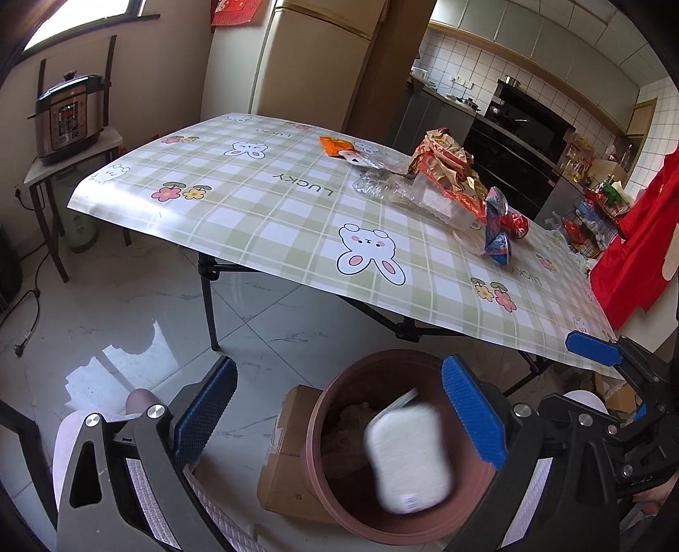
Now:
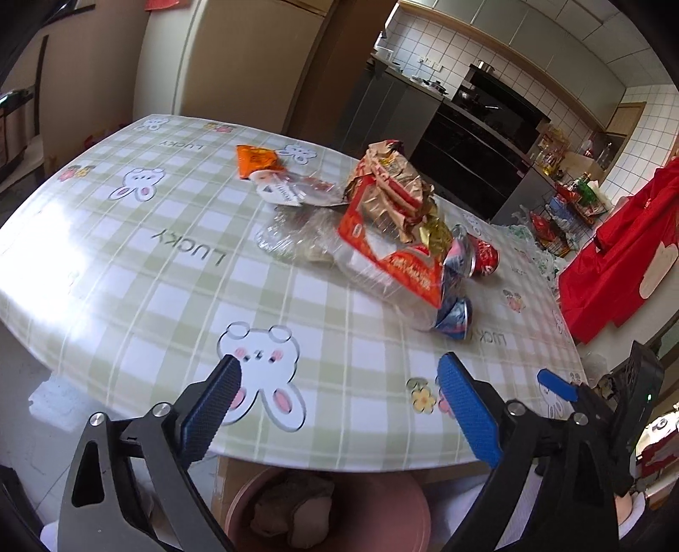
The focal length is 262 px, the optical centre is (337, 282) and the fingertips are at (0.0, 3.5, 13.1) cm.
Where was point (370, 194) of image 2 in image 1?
[430, 165]
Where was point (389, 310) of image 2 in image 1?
[451, 237]
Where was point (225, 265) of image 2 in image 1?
[335, 196]
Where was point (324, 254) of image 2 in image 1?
[402, 197]
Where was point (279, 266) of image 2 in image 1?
[372, 203]
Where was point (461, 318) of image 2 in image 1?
[503, 243]
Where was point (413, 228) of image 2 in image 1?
[462, 182]
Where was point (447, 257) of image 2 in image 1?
[487, 197]
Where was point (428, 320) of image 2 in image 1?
[479, 247]
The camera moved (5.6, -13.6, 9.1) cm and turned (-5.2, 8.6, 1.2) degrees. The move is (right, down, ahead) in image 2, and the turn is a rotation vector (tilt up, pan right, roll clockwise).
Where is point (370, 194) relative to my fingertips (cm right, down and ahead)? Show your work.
Match in image 1: (430, 165)
Lens distortion: too large to triangulate
Depth ≈ 28.9 cm
Right of the camera ≈ 3.8 cm
Down from the camera ≈ -10.2 cm
From the fingertips = (right, down, depth) - fingertips = (3.8, -10.2, 28.9) - (0.0, 3.5, 13.1) = (3.8, -13.7, 15.8) cm
If I closed now, would that point be between the fingertips? no
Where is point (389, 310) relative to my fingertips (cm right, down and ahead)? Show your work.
Match in image 1: (451, 237)
Lens distortion: small
Without the rotation = (451, 237) rotated by (5.2, -8.6, -1.2) degrees = (407, 213)
Parallax in y = 213 - 310 = -97 px
Pixels from centre = 213 - 282 = -69 px
Depth = (focal length * move down - pixels from centre * move ahead) / parallax = (262 * (-13.6) - (-69) * 9.1) / (-97) = (-3563.2 - (-627.9)) / (-97) = -2935.3 / (-97) = 30.3 cm
Right of the camera = (x - centre x) * depth / focal length = (389 - 337) * 30.3 / 262 = 6.0 cm
Down from the camera = (y - centre y) * depth / focal length = (310 - 282) * 30.3 / 262 = 3.2 cm
From the fingertips = (right, down, depth) - fingertips = (6.0, 3.2, 30.3) - (0.0, 3.5, 13.1) = (6.0, -0.3, 17.2) cm
If I closed now, would that point be between the fingertips? no
